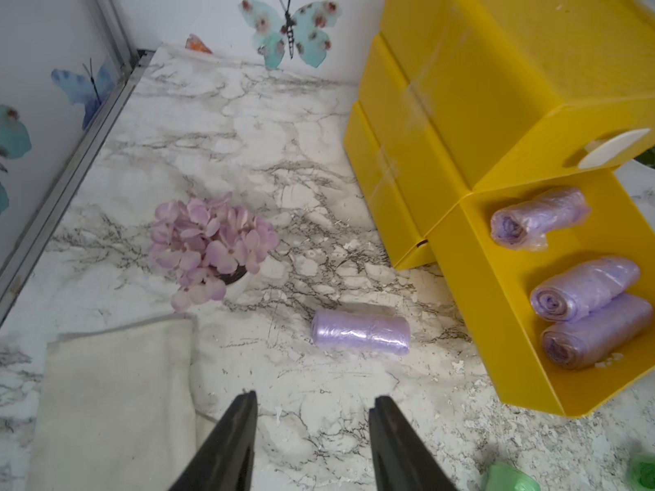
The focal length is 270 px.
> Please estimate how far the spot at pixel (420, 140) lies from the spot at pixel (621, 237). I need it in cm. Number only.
21.0
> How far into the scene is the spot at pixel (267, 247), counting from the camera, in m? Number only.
0.247
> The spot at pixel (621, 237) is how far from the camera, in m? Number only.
0.278
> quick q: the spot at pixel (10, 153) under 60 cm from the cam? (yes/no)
yes
